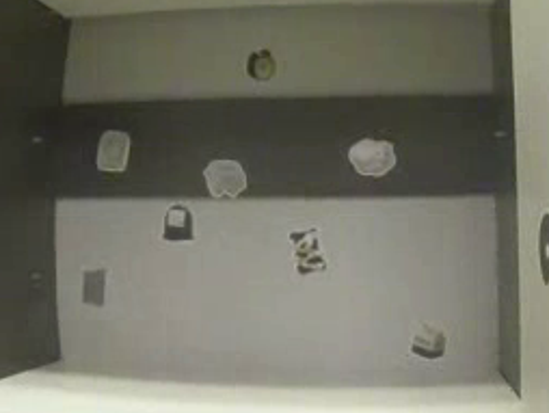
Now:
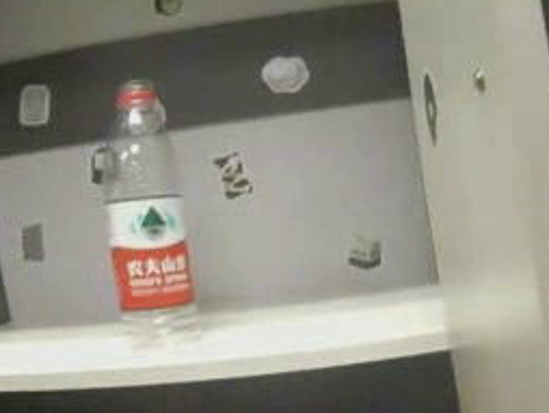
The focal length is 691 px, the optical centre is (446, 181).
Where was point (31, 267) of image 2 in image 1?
[89, 311]
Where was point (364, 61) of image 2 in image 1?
[452, 154]
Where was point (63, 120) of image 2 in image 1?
[140, 170]
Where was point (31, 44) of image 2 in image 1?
[116, 88]
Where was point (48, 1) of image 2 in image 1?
[139, 46]
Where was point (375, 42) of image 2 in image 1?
[467, 136]
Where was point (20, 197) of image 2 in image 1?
[86, 241]
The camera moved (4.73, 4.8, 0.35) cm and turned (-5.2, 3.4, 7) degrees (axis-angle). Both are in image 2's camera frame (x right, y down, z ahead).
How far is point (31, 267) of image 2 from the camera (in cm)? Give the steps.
In image 1: (89, 311)
Lens distortion: too large to triangulate
Depth ≈ 72.3 cm
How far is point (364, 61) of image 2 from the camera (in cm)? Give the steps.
In image 1: (452, 154)
Lens distortion: too large to triangulate
Depth ≈ 78.4 cm
